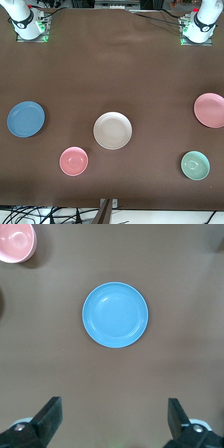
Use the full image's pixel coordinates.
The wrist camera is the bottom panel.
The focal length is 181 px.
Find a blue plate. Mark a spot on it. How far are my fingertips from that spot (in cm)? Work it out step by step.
Where the fingertips would meet: pixel (116, 402), depth ≈ 16.4 cm
Blue plate: pixel (116, 315), depth ≈ 56.7 cm
Ahead = object depth - fingertip depth = 56.7 - 16.4 = 40.3 cm
Right of the fingertips ≈ -2.9 cm
Down from the fingertips ≈ -12.7 cm
Total distance = sqrt(ahead^2 + right^2 + down^2) = sqrt(40.3^2 + (-2.9)^2 + (-12.7)^2) = 42.4 cm
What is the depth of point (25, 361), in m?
0.604
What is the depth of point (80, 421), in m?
0.651
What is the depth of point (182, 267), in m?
0.539
